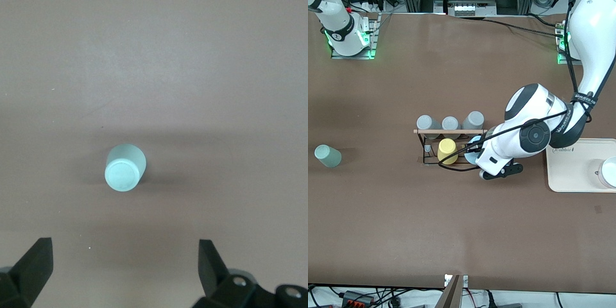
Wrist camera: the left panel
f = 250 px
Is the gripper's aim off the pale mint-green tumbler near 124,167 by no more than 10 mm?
No
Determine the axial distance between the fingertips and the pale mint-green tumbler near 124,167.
9.3 in
